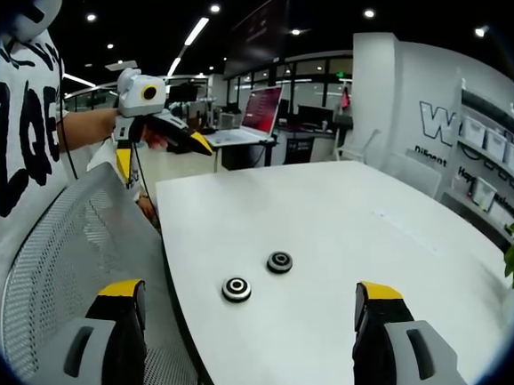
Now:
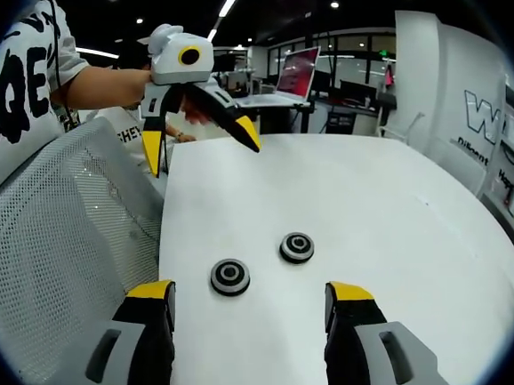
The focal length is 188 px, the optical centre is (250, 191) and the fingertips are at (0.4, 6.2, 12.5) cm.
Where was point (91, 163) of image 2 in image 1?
[106, 203]
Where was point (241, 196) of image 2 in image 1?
[225, 225]
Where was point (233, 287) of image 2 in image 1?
[240, 295]
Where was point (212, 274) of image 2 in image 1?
[223, 287]
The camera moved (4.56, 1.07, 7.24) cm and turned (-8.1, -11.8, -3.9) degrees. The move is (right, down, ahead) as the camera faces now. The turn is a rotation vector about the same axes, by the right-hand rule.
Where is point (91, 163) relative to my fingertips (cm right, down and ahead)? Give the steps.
Same point in image 1: (106, 203)
Lens distortion: too large to triangulate
Depth ≈ 18.0 cm
Right of the camera ≈ -20.9 cm
Down from the camera ≈ -3.7 cm
From the fingertips = (right, down, depth) - fingertips = (-20.9, -3.7, 18.0) - (0.4, 6.2, 12.5) = (-21.3, -9.9, 5.5) cm
Between the fingers? no
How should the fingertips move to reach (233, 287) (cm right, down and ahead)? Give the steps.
Same point in image 1: (240, 295)
Lens distortion: large, but it has little effect on this depth
Corrected for the turn = (240, 295) rotated by (8.1, 11.8, 3.9) degrees = (273, 264)
Parallax in x = 273 - 233 = 40 px
Pixels from centre = 273 - 250 = 23 px
Depth = (focal length × move right - pixels from centre × move ahead) / parallax = (188 × 4.56 - 23 × 7.24) / 40 = (857.28 - 166.52) / 40 = 690.76 / 40 = 17.3 cm
Right of the camera ≈ -1.7 cm
Down from the camera ≈ 9.8 cm
From the fingertips = (right, down, depth) - fingertips = (-1.7, 9.8, 17.3) - (0.4, 6.2, 12.5) = (-2.1, 3.6, 4.8) cm
Between the fingers? no
